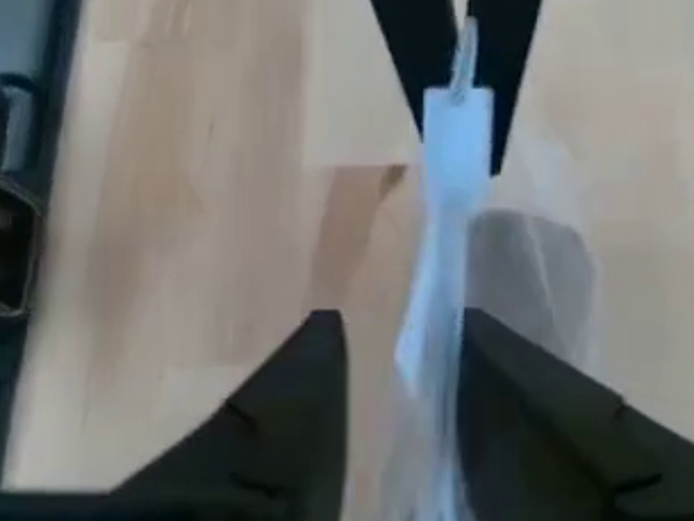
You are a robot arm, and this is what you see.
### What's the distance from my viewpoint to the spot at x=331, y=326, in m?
0.097 metres

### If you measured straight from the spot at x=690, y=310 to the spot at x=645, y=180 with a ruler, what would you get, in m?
0.046 metres

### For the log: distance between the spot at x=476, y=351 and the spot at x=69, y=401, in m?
0.201 metres

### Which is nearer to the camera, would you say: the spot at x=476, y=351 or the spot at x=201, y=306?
The spot at x=476, y=351

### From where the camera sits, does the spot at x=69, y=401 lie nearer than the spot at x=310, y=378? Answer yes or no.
No

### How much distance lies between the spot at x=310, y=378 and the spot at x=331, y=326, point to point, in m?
0.018 metres

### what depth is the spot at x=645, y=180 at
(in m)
0.250 metres

